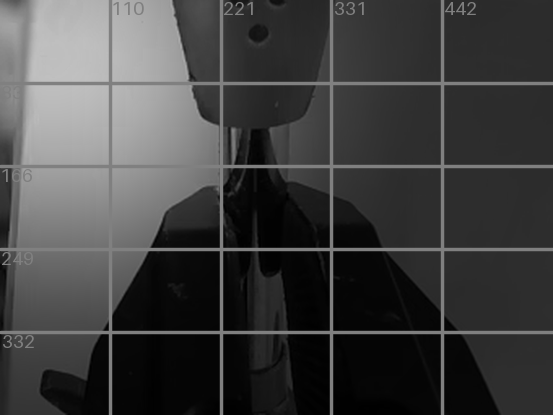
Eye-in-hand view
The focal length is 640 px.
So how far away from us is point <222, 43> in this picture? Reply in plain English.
7.8 centimeters, roughly.
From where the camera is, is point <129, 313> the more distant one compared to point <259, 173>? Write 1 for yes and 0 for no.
0
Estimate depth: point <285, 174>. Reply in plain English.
Roughly 9.6 centimeters.
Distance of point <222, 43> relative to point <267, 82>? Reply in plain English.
About 0.8 centimeters.
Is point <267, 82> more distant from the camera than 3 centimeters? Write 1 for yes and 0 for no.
1
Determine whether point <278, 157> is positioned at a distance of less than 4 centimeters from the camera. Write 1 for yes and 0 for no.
0
